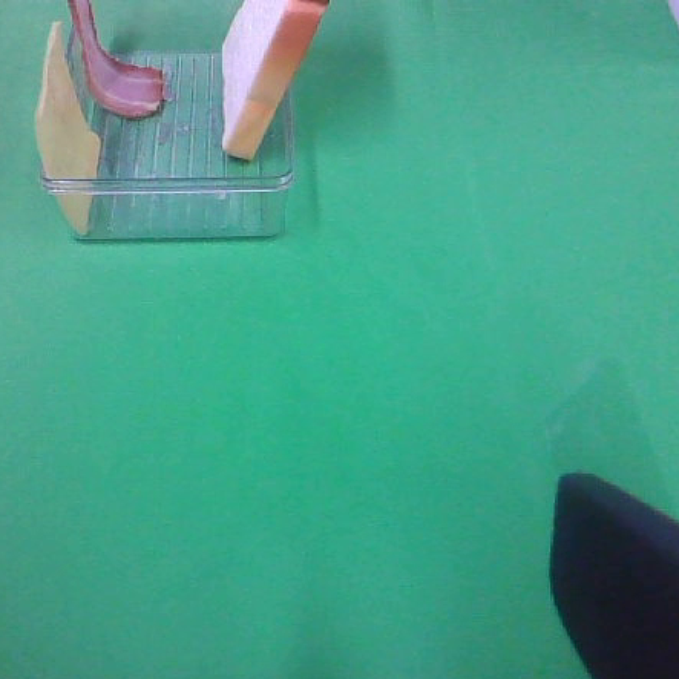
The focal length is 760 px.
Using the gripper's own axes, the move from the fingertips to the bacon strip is 7.0 centimeters left, 4.5 centimeters up and 42.6 centimeters forward.
